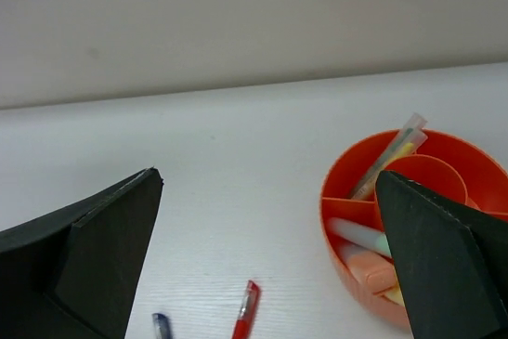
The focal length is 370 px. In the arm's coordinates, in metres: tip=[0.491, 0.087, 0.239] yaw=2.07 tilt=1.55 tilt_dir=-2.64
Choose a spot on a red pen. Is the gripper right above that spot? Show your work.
Red pen: at (245, 319)
Going straight down, the gripper lands at: (321, 314)
Error right in the image ≈ -0.070 m
Error up in the image ≈ -0.002 m
Image right, in the arm's axes = (cos(yaw), sin(yaw)) = (cos(2.07), sin(2.07)) = (-0.479, 0.878)
Image up, in the arm's axes = (-sin(yaw), cos(yaw)) = (-0.878, -0.479)
Move = error right × image right + error up × image up = -0.070 × (-0.479, 0.878) + (-0.002) × (-0.878, -0.479) = (0.035, -0.061) m
Goal = tip + move = (0.491, 0.087) + (0.035, -0.061) = (0.526, 0.026) m
Distance to move = √(0.035² + (-0.061)²) = 0.070 m
Lined up (within 0.02 m)? 0.070 ≥ 0.02, so no
